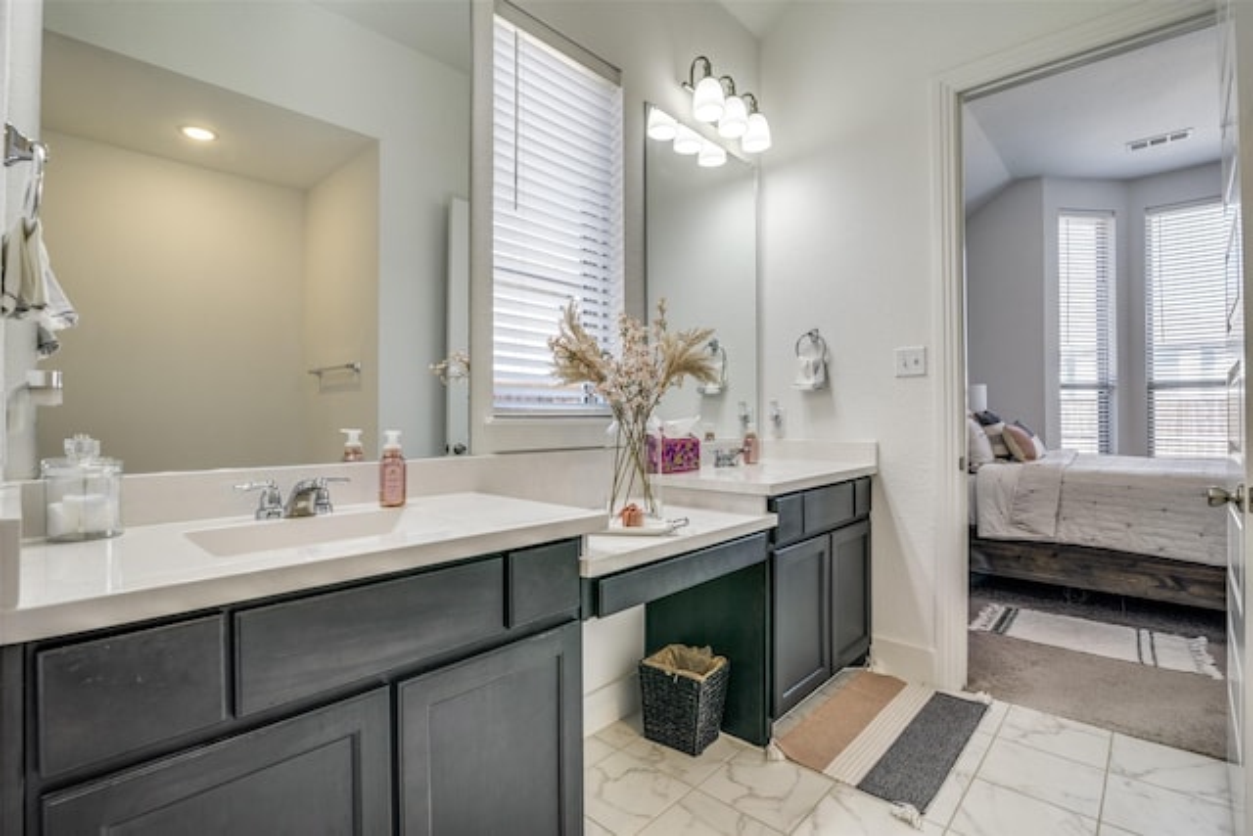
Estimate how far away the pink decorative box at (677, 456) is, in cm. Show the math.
Endpoints: (648, 454), (700, 454)
True size: about 18.3 cm
Apparent size = 700 - 648 = 52 px
Focal length: about 630 px
Distance = focal length * true size / apparent size = 630 * 18.3 / 52 = 221.7 cm
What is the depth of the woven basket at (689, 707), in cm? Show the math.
Endpoints: (683, 643), (683, 753)
True size: about 33.2 cm
Apparent size = 753 - 643 = 110 px
Distance = focal length * true size / apparent size = 630 * 33.2 / 110 = 190.1 cm
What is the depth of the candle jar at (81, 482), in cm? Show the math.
Endpoints: (79, 434), (79, 541)
True size: about 17.5 cm
Apparent size = 541 - 434 = 107 px
Distance = focal length * true size / apparent size = 630 * 17.5 / 107 = 103.0 cm
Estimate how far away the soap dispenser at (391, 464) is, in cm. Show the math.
Endpoints: (393, 429), (392, 507)
True size: about 17.7 cm
Apparent size = sqrt((393 - 392)^2 + (507 - 429)^2) = 78 px
Distance = focal length * true size / apparent size = 630 * 17.7 / 78 = 143.0 cm
